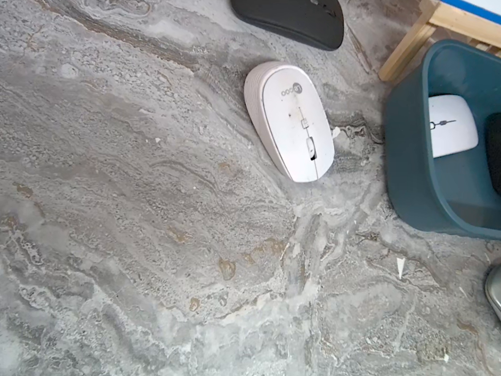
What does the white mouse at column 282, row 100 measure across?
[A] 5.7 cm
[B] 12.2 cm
A
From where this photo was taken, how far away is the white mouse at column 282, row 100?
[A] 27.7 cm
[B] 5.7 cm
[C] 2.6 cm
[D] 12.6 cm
A
